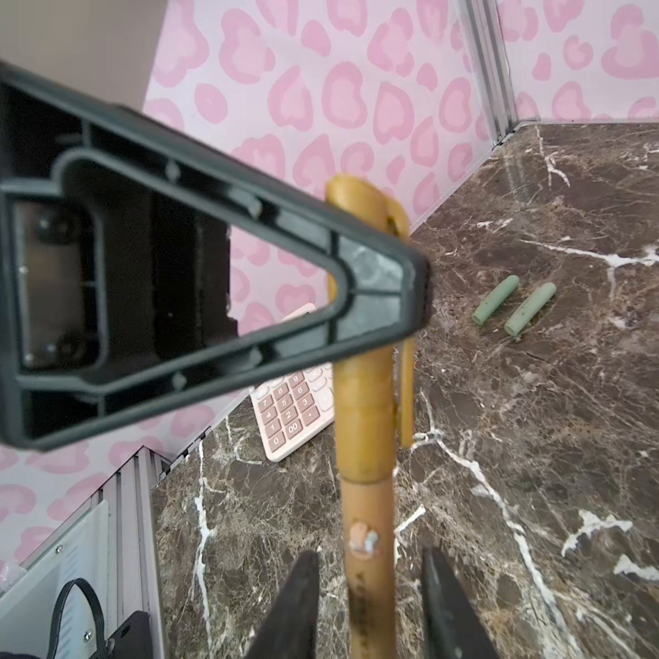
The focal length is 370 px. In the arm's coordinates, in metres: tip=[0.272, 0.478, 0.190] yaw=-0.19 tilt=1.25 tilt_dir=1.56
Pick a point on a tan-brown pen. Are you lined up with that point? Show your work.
Tan-brown pen: at (364, 401)
Spot straight below the gripper: (385, 544)
Error right in the image ≈ 0.015 m (measured in the arm's xy plane; from this camera angle, the point appears left of the landing spot)
Error up in the image ≈ 0.013 m
Image right, in the arm's axes = (cos(yaw), sin(yaw)) = (cos(-0.19), sin(-0.19)) = (0.982, -0.189)
Image up, in the arm's axes = (-sin(yaw), cos(yaw)) = (0.189, 0.982)
Move = error right × image right + error up × image up = 0.015 × (0.982, -0.189) + 0.013 × (0.189, 0.982) = (0.017, 0.010) m
Goal = tip + move = (0.272, 0.478) + (0.017, 0.010) = (0.289, 0.488) m
Distance to move = √(0.017² + 0.010²) = 0.01972 m
Lined up (within 0.02 m)? 0.01972 < 0.02, so yes
